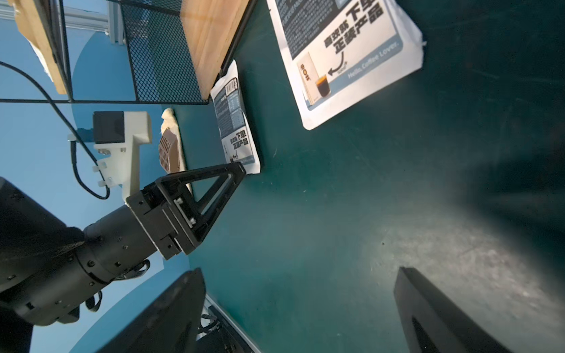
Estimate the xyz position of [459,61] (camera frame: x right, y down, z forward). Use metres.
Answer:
(0.084, -0.051, 0.101)

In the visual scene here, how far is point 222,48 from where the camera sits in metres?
0.260

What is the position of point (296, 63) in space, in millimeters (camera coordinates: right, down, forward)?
(11, -84, 174)

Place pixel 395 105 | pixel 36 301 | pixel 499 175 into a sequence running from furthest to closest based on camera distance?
pixel 36 301 → pixel 395 105 → pixel 499 175

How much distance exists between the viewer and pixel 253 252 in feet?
1.028

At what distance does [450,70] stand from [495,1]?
0.028m

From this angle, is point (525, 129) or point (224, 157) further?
point (224, 157)

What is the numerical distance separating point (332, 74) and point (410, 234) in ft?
0.355

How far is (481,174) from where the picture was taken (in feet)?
0.339

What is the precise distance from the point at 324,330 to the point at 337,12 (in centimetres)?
24.7

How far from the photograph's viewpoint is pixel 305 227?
215 millimetres

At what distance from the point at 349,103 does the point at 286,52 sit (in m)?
0.071

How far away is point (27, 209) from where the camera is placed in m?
0.194

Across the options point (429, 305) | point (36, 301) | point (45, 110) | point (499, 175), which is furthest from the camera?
point (45, 110)

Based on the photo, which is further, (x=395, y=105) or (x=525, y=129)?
(x=395, y=105)

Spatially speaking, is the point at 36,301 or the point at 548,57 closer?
the point at 548,57

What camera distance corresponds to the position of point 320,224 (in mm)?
197

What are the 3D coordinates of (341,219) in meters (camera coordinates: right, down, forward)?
(0.047, 0.030, 0.177)

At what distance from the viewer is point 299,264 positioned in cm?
23.3

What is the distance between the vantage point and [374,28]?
12.2cm

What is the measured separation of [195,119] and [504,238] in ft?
1.414

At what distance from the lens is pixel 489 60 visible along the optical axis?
92mm

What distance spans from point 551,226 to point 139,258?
0.294m
